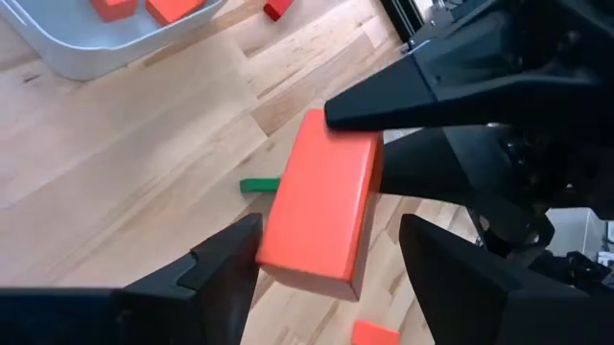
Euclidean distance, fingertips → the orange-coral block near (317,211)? 1.6 cm
